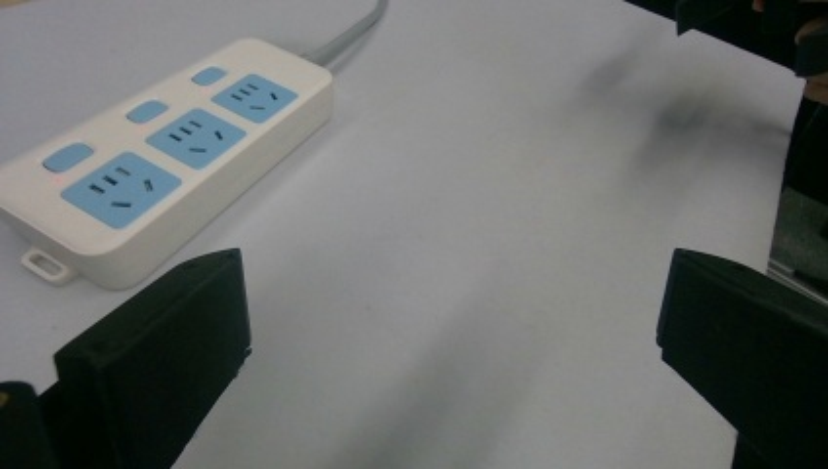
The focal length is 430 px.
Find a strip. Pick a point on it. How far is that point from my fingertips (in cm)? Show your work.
Where the fingertips would meet: at (450, 262), depth ≈ 11.4 cm
Strip: at (166, 155), depth ≈ 19.7 cm
Forward = object depth - fingertip depth = 19.7 - 11.4 = 8.3 cm
Right of the fingertips ≈ -12.5 cm
Down from the fingertips ≈ -4.5 cm
Straight-line distance = √(forward² + right² + down²) = √(8.3² + (-12.5)² + (-4.5)²) = 15.7 cm
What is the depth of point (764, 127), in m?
0.36
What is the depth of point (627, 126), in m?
0.33
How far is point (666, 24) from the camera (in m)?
0.47
